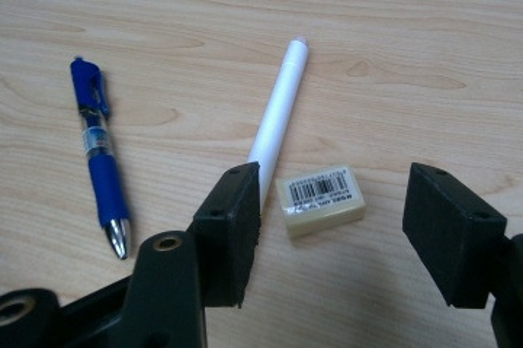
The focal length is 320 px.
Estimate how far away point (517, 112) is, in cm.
15.7
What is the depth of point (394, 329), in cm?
10.8
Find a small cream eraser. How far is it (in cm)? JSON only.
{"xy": [324, 200], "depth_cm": 12.3}
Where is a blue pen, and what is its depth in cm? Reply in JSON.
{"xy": [103, 154], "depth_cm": 14.8}
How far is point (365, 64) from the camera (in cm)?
18.5
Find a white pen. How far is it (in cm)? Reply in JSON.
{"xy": [281, 118], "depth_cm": 15.4}
